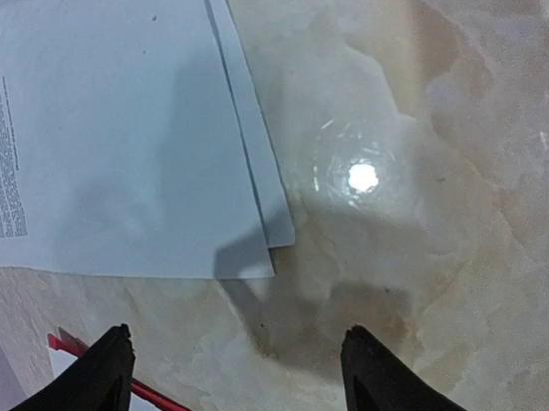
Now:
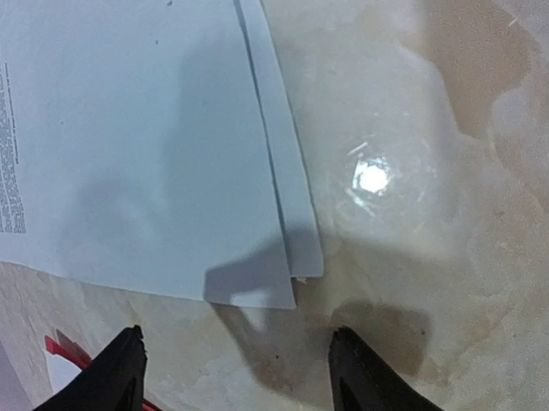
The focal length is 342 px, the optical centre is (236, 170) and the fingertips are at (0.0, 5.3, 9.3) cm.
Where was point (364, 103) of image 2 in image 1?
[320, 95]
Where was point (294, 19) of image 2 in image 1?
[259, 29]
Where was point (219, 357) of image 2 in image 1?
[211, 332]
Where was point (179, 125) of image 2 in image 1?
[166, 123]
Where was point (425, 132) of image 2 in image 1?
[371, 116]
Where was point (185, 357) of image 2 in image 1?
[180, 336]
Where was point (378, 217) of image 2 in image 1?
[337, 190]
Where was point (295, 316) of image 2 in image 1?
[274, 283]
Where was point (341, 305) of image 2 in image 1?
[313, 270]
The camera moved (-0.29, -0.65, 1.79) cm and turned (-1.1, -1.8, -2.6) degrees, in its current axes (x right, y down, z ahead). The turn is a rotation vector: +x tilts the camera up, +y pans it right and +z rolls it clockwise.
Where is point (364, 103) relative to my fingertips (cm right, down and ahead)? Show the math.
Same point in image 1: (320, 95)
Lens distortion: too large to triangulate
Depth by eye ≈ 8.0 cm
Right of the camera ≈ 3.2 cm
Down from the camera ≈ -1.7 cm
From the fingertips = (right, down, depth) - fingertips = (3.2, -1.7, 8.0) - (0.0, 5.3, 9.3) = (3.2, -7.0, -1.3) cm
Is that point where the fingertips would close? no
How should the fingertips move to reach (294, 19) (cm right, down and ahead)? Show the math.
Same point in image 1: (259, 29)
Lens distortion: too large to triangulate
Depth by eye ≈ 8.6 cm
Right of the camera ≈ 1.6 cm
Down from the camera ≈ -4.1 cm
From the fingertips = (right, down, depth) - fingertips = (1.6, -4.1, 8.6) - (0.0, 5.3, 9.3) = (1.6, -9.4, -0.7) cm
Is that point where the fingertips would close? no
